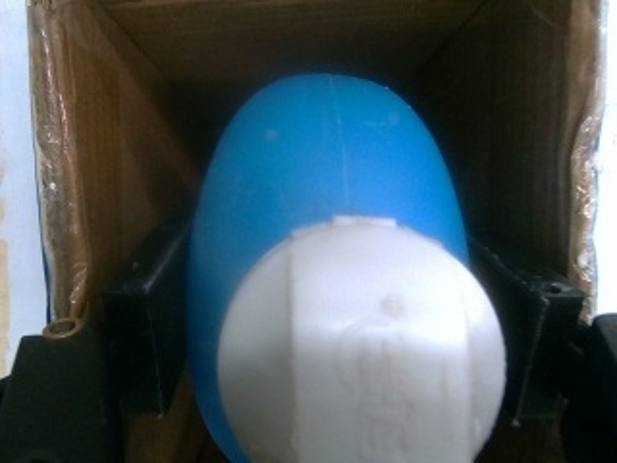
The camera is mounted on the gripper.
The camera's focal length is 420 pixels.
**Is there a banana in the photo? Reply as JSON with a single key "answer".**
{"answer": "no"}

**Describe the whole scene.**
A blue plastic container with a large white cap is seen from above, with the dark parts of a gripper on either side of it. Behind it is the inside of an open brown cardboard box with shiny clear tape along its edges.

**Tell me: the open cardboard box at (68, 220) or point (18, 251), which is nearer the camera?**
the open cardboard box at (68, 220)

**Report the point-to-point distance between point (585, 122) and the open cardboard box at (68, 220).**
9.3 centimeters

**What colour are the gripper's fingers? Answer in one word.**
Black

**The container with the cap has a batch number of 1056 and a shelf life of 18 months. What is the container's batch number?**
Batch number 1056

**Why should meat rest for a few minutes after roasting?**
Resting helps the meat hold on to its juices when it is cut.

